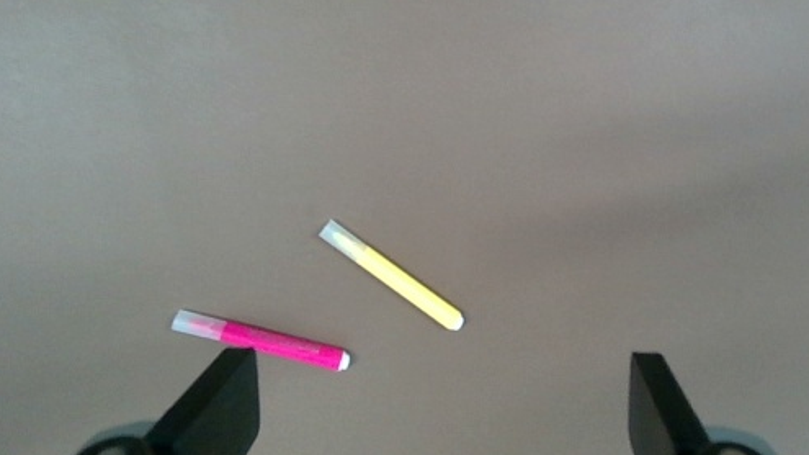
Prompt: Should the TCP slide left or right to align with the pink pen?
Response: Left

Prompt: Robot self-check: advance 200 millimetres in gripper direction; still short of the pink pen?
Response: Yes

